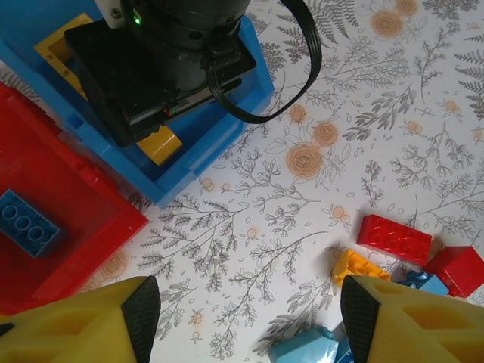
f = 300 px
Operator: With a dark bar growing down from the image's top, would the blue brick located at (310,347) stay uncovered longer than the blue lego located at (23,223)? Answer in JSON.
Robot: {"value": "yes"}
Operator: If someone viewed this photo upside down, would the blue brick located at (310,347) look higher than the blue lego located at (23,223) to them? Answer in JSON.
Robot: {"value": "yes"}
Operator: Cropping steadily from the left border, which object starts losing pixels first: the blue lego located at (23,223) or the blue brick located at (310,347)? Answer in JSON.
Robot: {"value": "the blue lego"}
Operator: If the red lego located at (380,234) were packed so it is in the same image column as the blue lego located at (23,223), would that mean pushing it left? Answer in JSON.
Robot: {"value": "yes"}
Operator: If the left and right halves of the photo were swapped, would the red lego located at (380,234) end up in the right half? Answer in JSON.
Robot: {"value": "no"}
